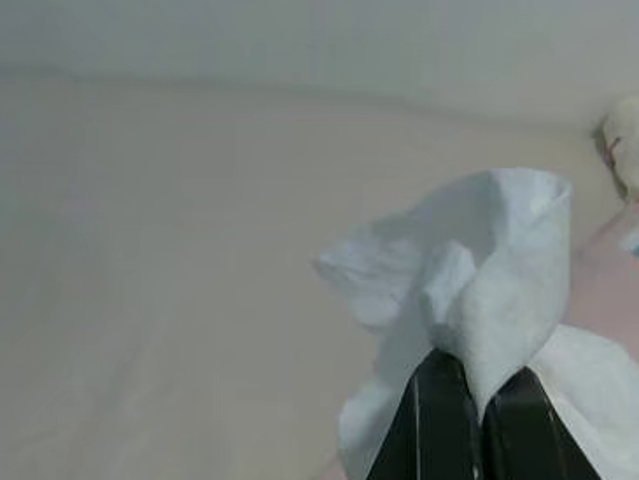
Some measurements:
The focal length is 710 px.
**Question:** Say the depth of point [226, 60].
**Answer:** About 88.4 centimeters

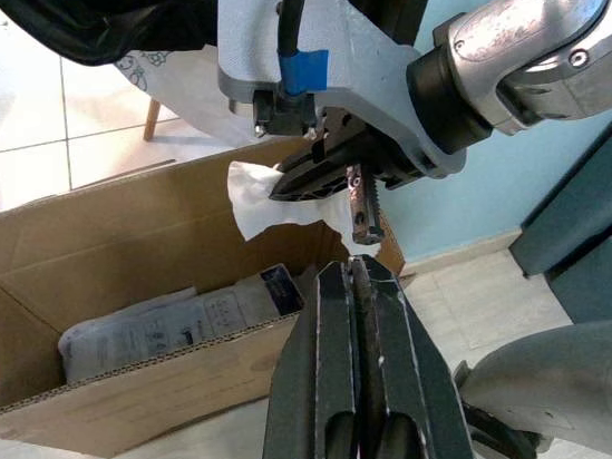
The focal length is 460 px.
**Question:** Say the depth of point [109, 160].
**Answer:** About 96.6 centimeters

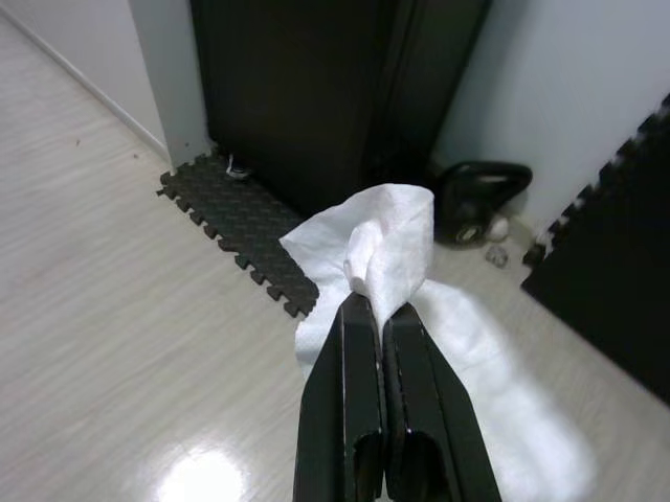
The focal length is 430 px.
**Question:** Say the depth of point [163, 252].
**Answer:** About 99.2 centimeters

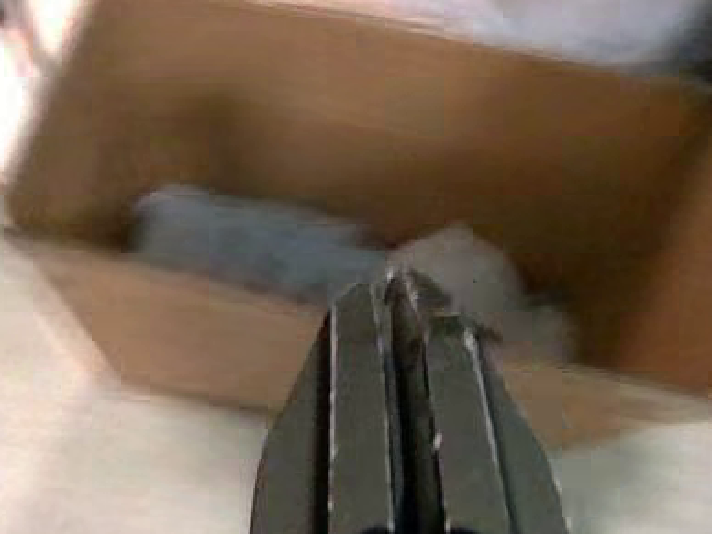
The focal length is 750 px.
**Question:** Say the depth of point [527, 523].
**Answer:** About 6.9 centimeters

